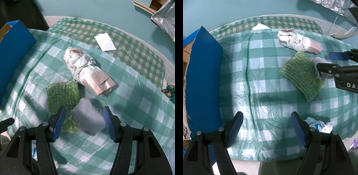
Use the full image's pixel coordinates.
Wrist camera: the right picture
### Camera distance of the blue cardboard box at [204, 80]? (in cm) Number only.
12.5

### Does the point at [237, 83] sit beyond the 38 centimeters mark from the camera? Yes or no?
no

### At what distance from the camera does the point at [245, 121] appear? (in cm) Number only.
17.8

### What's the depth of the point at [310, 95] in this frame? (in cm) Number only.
17.8

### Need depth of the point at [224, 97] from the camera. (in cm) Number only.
18.4

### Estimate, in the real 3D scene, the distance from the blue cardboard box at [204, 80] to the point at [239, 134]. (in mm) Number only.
153

